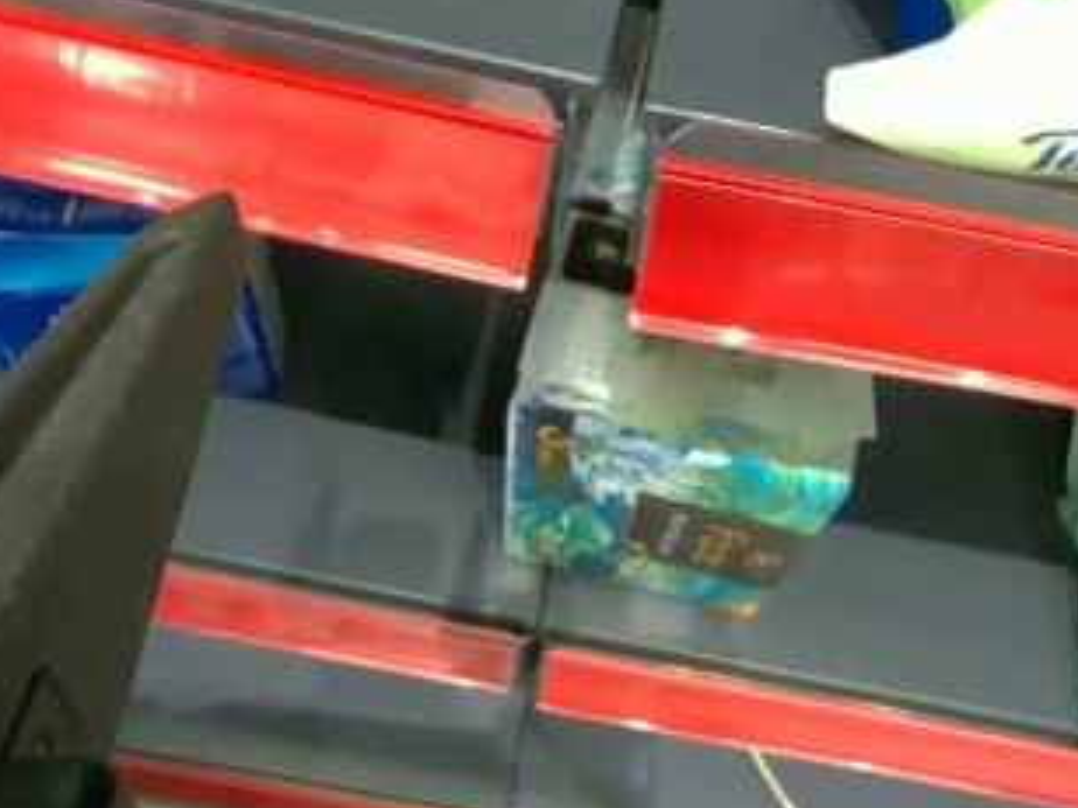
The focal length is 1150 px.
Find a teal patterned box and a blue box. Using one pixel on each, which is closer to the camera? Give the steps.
Teal patterned box: pixel (680, 442), depth ≈ 44.1 cm
Blue box: pixel (19, 239), depth ≈ 52.7 cm
Comparison: 44.1 < 52.7
Answer: teal patterned box
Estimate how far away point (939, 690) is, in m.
0.593
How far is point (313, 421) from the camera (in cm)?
63.6
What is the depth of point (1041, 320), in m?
0.248
